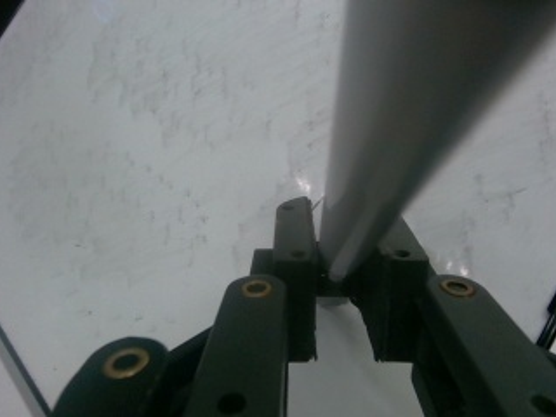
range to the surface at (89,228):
18.8 cm.
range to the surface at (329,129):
14.0 cm.
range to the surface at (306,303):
7.7 cm.
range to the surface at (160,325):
15.0 cm.
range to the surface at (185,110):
18.1 cm.
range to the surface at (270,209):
14.2 cm.
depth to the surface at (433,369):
6.7 cm.
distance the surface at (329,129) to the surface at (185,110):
7.7 cm.
